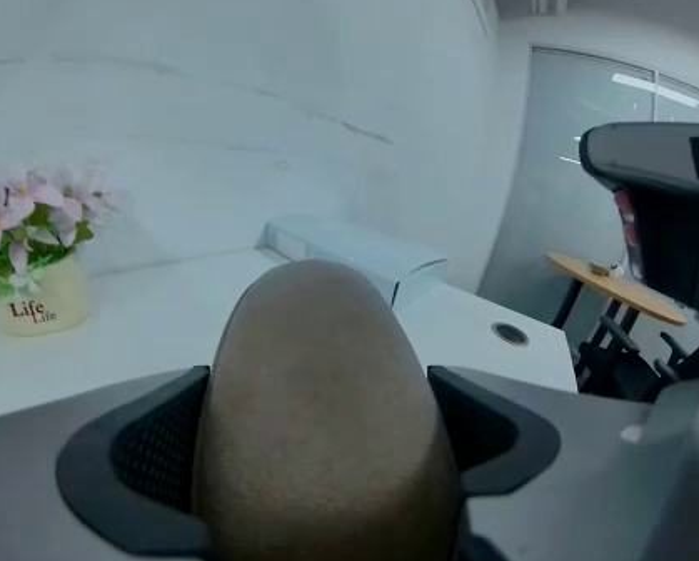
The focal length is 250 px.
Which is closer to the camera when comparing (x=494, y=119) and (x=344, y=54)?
(x=344, y=54)

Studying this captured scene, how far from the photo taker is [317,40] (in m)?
0.394

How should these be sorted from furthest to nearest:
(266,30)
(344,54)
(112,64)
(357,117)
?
1. (357,117)
2. (344,54)
3. (266,30)
4. (112,64)

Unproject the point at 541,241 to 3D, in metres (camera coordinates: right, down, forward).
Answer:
(1.562, -0.282, 1.812)

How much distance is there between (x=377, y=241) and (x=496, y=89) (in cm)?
211.7

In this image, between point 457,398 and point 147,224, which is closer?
point 457,398

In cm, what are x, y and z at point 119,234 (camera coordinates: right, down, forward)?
(-34.1, -6.2, 28.1)

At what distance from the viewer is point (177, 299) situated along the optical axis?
293mm

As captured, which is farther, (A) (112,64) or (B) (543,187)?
(B) (543,187)

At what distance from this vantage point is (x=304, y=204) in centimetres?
56.6

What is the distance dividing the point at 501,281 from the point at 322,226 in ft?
6.884

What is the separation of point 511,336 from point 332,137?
1.814 feet

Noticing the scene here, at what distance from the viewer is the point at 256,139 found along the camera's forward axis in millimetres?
401

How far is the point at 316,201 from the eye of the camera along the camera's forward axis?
592 millimetres

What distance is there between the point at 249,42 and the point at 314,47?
0.531 ft

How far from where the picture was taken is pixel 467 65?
41.17 inches

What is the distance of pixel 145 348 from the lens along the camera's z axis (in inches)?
8.18

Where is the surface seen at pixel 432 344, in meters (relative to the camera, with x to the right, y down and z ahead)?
(0.111, 0.086, 0.330)

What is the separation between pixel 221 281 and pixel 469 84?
1.615 meters

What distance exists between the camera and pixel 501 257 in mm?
2030

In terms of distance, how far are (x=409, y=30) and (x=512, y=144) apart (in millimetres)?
1553

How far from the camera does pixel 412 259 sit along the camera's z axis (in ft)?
1.341

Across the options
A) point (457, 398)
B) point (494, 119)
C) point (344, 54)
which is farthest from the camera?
point (494, 119)
